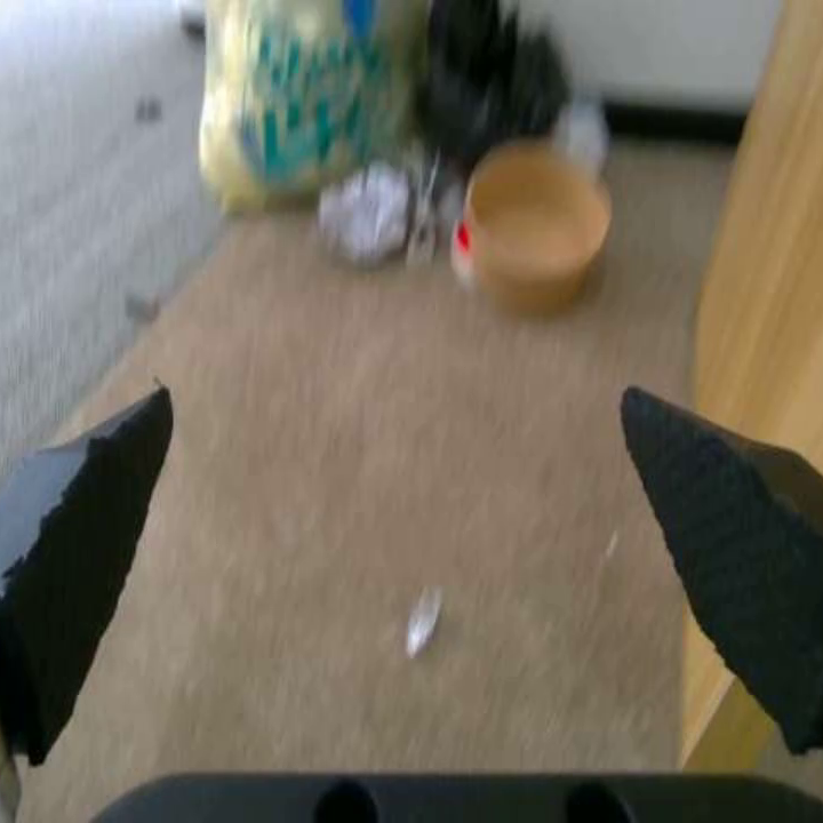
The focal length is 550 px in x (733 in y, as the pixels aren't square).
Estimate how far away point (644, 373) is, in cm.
50.0
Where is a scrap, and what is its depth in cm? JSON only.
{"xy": [424, 622], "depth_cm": 38.2}
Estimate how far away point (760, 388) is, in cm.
30.1
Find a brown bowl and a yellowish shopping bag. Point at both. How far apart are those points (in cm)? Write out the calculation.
Brown bowl: at (537, 224), depth ≈ 59.0 cm
Yellowish shopping bag: at (306, 97), depth ≈ 66.0 cm
Offset in the image plane ≈ 28.6 cm
Depth offset = 66.0 − 59.0 = 7.0 cm
Total distance = √(offset in the image plane² + depth offset²) = √(28.6² + 7.0²) = 29.4 cm
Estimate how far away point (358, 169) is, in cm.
70.8
